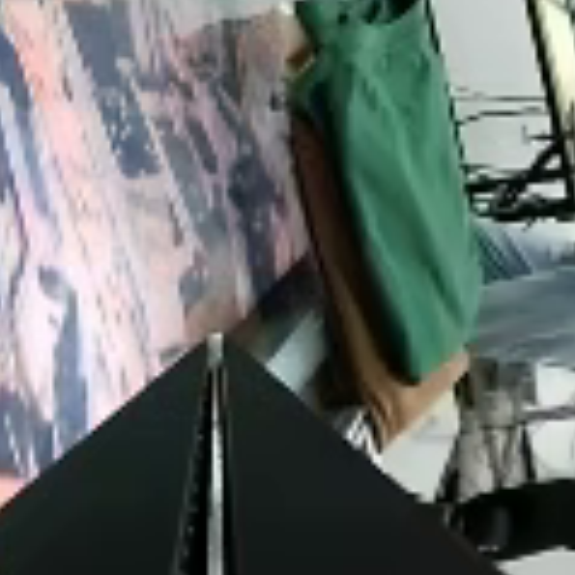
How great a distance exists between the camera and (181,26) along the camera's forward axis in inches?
29.42

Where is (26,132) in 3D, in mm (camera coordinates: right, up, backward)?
(-129, 76, -564)

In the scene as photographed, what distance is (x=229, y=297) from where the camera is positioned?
2.545 feet

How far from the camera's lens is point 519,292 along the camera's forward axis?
216.4 cm

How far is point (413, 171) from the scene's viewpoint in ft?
3.019

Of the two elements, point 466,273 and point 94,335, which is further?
point 466,273

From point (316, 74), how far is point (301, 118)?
0.162ft

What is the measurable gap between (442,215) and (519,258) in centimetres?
135.2

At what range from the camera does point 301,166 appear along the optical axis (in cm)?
88.3

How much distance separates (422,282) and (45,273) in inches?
17.29

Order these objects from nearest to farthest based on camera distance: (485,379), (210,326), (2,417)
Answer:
(2,417) → (210,326) → (485,379)

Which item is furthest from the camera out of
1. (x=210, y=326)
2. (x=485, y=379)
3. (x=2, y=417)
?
(x=485, y=379)

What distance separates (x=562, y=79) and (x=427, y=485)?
1556 mm

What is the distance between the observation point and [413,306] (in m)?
0.932

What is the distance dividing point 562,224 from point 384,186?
5.581 feet

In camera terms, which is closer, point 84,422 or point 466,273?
point 84,422

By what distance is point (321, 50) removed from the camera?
0.849 metres

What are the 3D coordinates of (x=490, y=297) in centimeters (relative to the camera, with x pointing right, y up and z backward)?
(37.7, -1.7, -219.6)

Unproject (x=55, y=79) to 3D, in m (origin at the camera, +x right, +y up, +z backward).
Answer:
(-0.121, 0.108, -0.594)

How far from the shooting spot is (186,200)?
0.726 m

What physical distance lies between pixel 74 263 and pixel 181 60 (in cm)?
20.4

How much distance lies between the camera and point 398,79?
91.2 cm

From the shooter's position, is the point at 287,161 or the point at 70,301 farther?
the point at 287,161
